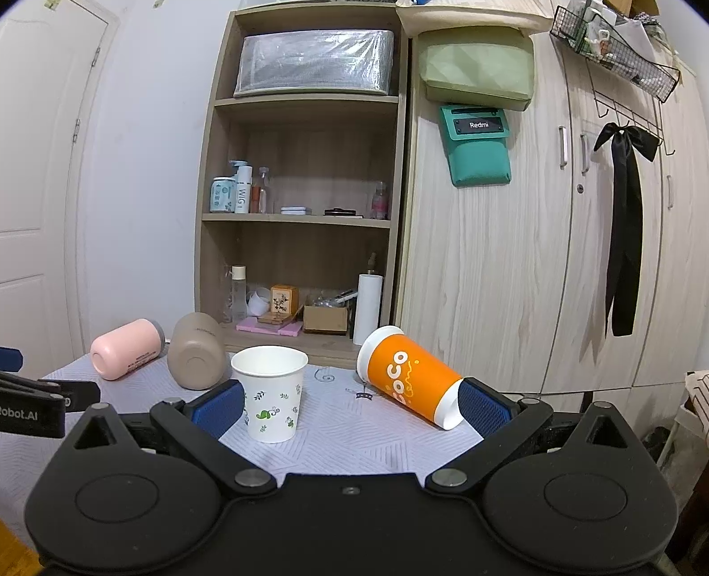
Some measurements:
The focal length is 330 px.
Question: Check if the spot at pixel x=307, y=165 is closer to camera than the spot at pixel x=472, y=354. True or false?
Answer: False

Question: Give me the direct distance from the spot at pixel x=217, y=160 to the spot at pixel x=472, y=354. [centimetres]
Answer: 81.7 cm or so.

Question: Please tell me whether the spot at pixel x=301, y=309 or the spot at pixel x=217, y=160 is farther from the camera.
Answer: The spot at pixel x=301, y=309 sits farther back.

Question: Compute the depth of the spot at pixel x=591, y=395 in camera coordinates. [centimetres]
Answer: 72.6 cm.

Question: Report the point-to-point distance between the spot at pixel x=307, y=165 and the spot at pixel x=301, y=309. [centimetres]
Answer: I'd say 46.0 cm.

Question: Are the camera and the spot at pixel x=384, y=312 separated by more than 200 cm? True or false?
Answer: False

